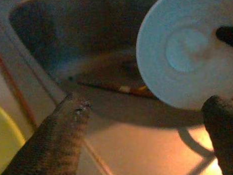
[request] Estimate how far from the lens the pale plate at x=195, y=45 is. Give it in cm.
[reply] 28
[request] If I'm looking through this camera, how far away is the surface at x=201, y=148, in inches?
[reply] 6
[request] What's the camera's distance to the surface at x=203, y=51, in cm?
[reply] 28
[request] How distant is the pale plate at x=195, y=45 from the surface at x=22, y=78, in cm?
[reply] 22
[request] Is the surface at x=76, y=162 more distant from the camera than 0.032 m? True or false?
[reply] True.
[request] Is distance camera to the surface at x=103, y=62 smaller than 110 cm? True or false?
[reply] True.
